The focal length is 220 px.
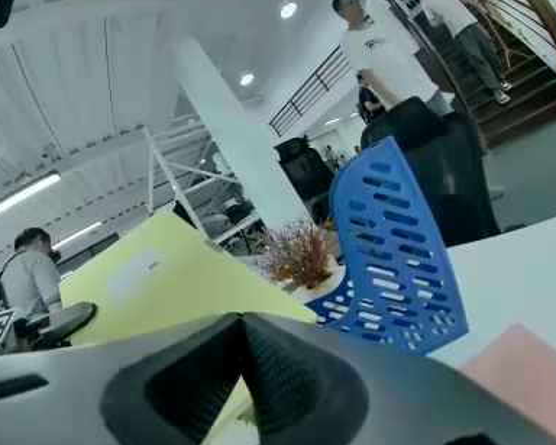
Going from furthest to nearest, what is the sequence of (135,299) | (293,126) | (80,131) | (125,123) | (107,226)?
(293,126), (107,226), (125,123), (80,131), (135,299)

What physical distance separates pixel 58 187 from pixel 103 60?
218.0 cm

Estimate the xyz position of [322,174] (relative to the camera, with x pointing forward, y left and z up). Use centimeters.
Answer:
(179.9, -37.4, 39.4)

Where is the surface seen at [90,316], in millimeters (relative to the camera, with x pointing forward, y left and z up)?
(213, 236, -130)

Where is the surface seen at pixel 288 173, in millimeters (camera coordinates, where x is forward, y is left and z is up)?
(1807, -96, 411)

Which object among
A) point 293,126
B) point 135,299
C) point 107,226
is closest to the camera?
point 135,299

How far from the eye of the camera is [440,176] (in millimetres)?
741

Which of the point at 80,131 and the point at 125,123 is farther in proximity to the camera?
the point at 125,123

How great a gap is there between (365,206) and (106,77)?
7.872 ft

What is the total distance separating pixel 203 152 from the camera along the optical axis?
81.73 inches

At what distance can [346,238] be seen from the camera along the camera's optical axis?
0.907 feet

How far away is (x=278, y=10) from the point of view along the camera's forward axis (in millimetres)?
3859

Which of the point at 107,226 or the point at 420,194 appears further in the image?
the point at 107,226

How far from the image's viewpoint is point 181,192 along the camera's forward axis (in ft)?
4.51

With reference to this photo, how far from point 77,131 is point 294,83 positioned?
615.6 cm

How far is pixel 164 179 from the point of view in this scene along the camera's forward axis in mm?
1977

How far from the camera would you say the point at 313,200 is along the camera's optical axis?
4.891 feet

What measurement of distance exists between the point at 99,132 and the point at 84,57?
111.3 cm

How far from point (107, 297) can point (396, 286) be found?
1.256 feet

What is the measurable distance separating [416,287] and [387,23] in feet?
10.89

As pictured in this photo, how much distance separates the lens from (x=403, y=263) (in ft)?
0.87

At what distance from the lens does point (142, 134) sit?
2412mm

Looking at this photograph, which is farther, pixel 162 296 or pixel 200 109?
pixel 200 109
